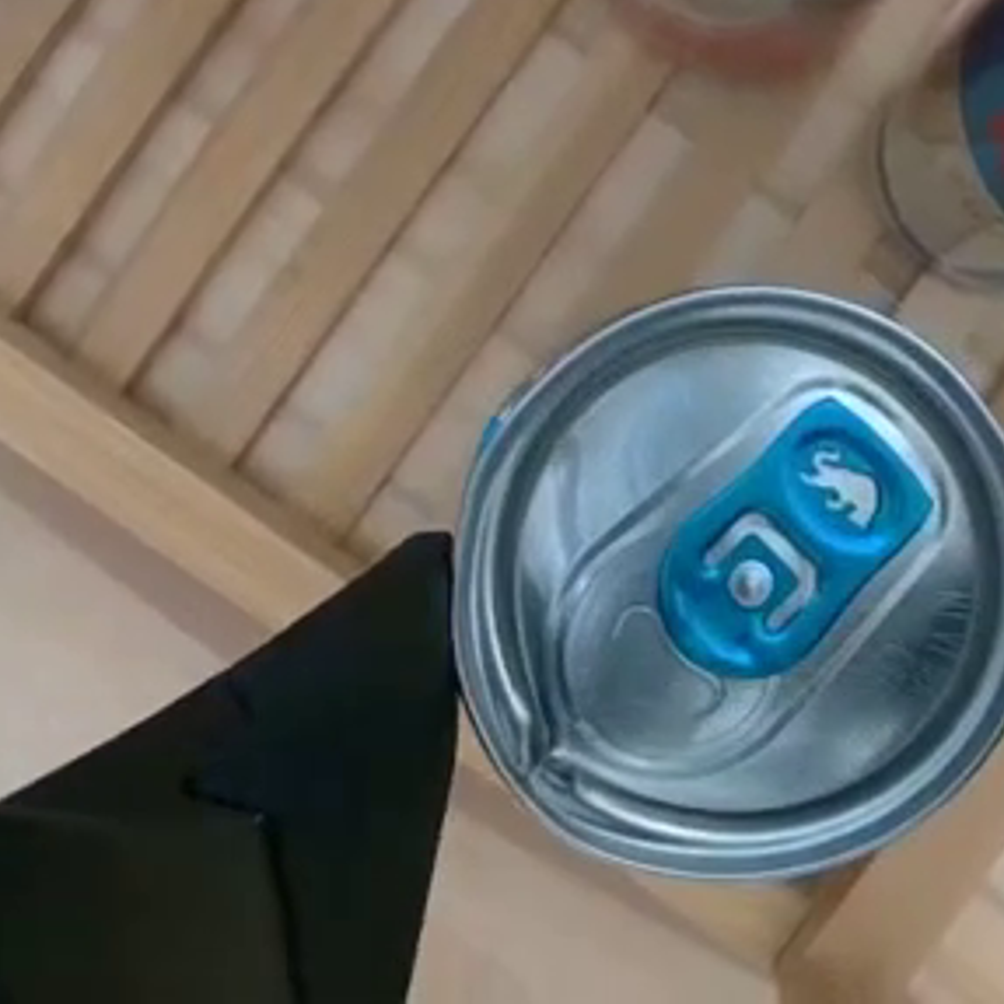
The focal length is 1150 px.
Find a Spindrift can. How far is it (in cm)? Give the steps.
Position in the image: (746, 536)
Edges: (733, 874), (762, 291)
Apparent size = √((762 − 733)² + (874 − 291)²) = 584 px
True size ≈ 4.7 cm
Depth = focal length × true size / apparent size = 1150 × 4.7 / 584 = 9.3 cm
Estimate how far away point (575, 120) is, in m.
0.234
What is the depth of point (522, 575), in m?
0.094
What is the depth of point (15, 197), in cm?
23.3
